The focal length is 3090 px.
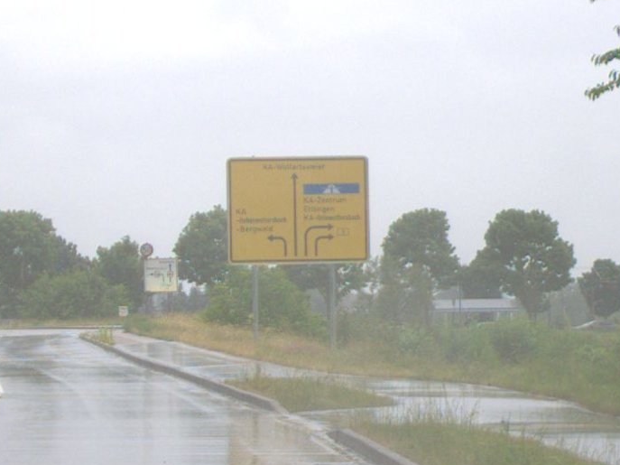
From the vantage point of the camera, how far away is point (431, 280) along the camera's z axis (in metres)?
78.9

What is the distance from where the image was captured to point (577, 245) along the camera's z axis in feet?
258

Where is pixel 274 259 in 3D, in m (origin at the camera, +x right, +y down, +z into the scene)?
(-0.89, 0.69, 78.82)

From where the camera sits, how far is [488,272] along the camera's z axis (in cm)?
7874

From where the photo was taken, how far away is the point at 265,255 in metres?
78.8

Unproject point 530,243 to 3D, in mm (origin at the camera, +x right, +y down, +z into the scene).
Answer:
(5600, 264, 78635)

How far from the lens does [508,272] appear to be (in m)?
78.7

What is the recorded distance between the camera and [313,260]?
78.9m

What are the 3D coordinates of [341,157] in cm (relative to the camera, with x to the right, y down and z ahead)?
(81, -190, 7894)

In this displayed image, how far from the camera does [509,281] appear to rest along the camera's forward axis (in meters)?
78.6

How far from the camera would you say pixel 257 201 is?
7883cm

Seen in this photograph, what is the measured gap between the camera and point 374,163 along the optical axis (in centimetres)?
7899
